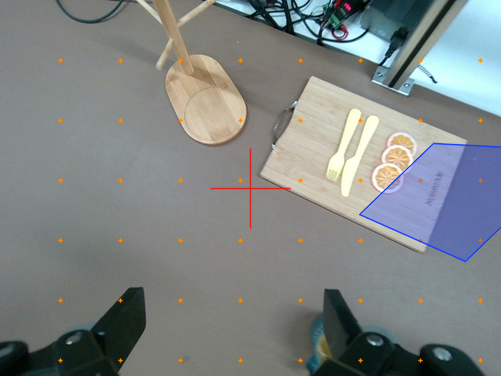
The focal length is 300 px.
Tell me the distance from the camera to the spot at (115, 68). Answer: Around 67.4cm.
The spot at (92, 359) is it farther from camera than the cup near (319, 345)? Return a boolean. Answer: false
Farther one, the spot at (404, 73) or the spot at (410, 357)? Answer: Looks like the spot at (404, 73).
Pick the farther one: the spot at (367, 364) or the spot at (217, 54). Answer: The spot at (217, 54) is further away.
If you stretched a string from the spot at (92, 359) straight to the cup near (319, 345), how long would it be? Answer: Roughly 41.9cm in a straight line.
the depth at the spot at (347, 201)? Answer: I'd say 56.6cm.
